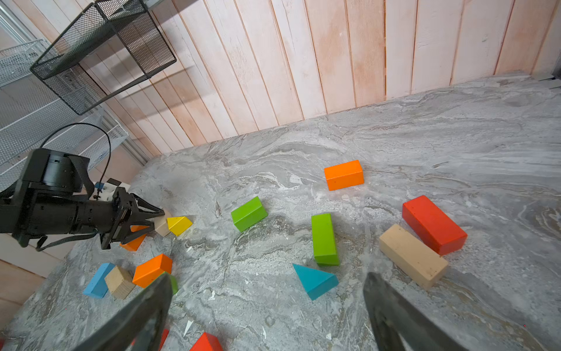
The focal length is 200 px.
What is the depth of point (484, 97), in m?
0.356
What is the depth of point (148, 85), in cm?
65.4
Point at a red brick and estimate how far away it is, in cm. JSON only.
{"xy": [434, 224], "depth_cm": 22.7}
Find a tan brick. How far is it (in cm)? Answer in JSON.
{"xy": [412, 257], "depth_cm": 21.5}
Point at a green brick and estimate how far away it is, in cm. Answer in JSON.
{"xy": [324, 238], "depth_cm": 27.0}
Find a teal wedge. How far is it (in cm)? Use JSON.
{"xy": [316, 280], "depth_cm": 23.9}
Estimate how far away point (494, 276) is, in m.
0.201
